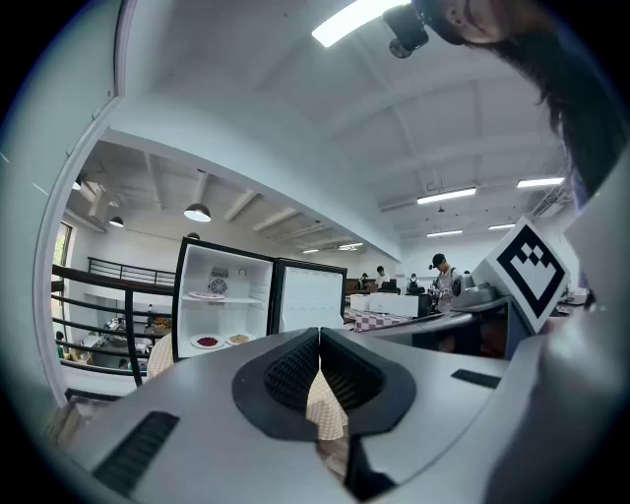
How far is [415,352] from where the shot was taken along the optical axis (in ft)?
0.199

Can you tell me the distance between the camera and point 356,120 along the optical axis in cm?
191.2

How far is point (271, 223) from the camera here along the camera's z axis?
15.417 feet

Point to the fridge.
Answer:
(220, 301)

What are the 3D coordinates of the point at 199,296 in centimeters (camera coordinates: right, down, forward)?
(-46.2, 17.2, 48.6)

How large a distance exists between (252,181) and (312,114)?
1.654 meters

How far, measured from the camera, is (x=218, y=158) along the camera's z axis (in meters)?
1.189

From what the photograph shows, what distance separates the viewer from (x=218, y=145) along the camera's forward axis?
3.865 ft

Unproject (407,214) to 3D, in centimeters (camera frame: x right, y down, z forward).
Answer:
(281.2, -122.1, 413.2)

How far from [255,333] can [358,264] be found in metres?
5.086

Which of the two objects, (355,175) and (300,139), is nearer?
(300,139)

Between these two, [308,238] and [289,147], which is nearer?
[289,147]

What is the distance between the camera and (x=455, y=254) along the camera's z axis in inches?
161.20

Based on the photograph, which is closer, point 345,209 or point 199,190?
point 345,209

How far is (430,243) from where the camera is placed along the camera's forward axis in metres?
4.763

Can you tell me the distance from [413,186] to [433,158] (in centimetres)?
91.6

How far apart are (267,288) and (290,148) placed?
6.828 ft

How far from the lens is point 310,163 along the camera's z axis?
2.140 meters
